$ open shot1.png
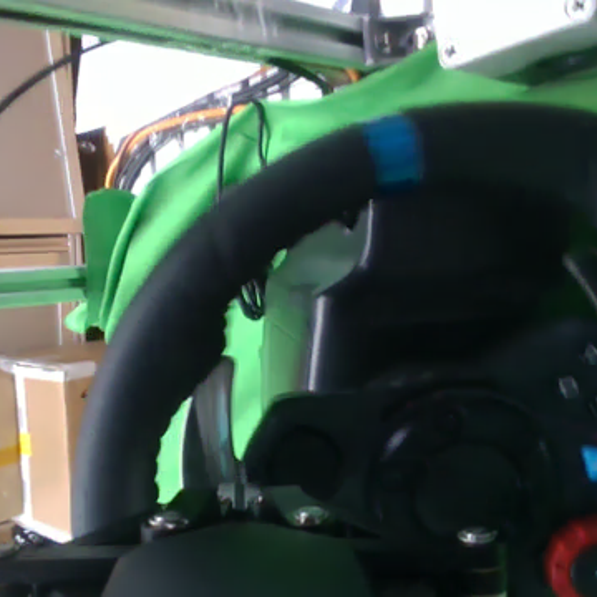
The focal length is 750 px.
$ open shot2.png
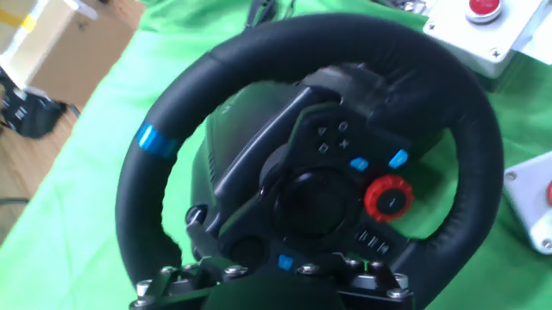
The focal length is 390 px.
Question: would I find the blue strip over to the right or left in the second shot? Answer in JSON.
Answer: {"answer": "left"}

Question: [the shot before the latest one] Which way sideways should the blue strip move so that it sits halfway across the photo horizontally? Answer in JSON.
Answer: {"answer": "left"}

